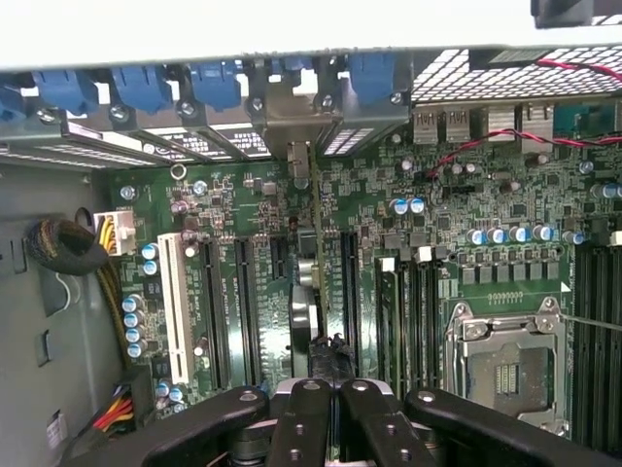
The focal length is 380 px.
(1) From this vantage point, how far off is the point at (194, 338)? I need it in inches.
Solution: 9.0
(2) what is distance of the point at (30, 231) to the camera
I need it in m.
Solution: 0.163
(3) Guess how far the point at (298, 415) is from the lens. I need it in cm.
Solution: 9.0
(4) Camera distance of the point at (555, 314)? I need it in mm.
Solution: 233
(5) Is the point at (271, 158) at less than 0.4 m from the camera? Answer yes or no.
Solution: yes
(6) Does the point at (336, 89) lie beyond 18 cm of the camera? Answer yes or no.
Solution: no
